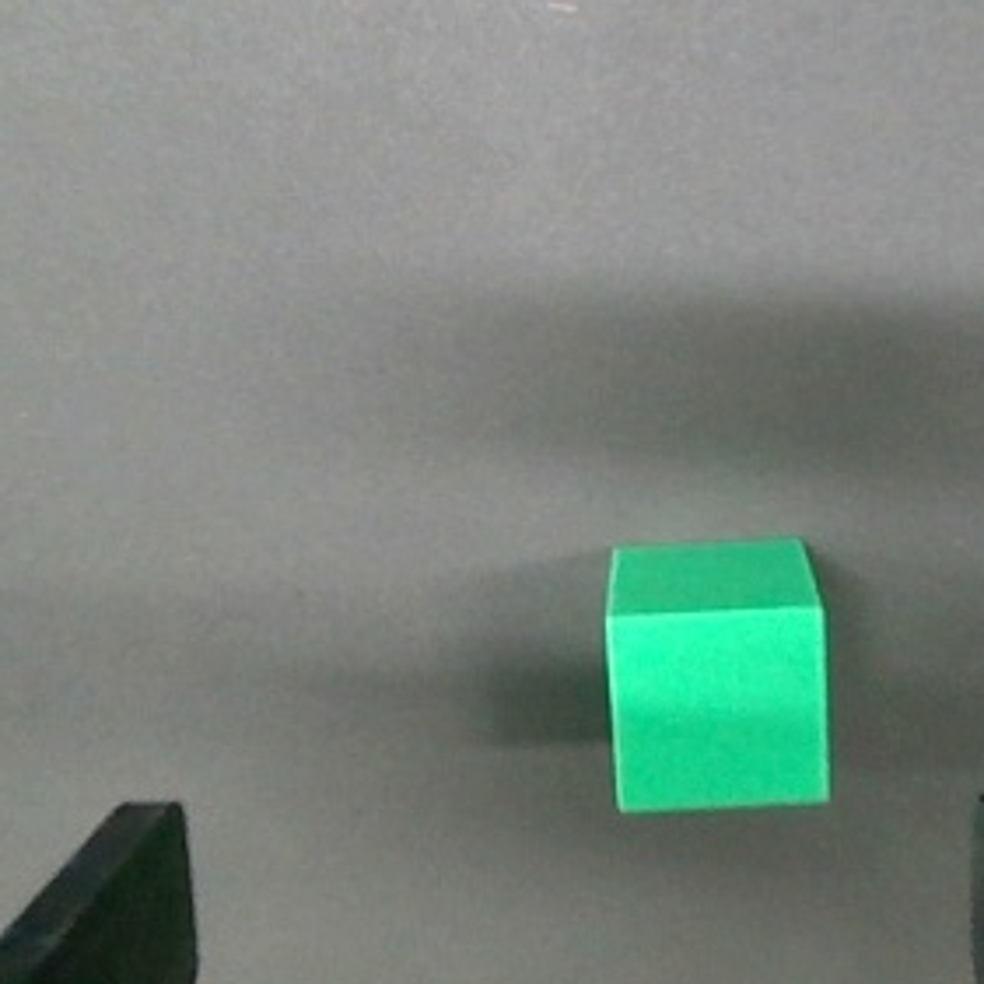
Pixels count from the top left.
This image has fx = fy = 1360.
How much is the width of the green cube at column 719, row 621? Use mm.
I'd estimate 34 mm.
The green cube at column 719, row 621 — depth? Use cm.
Looks like 21.5 cm.
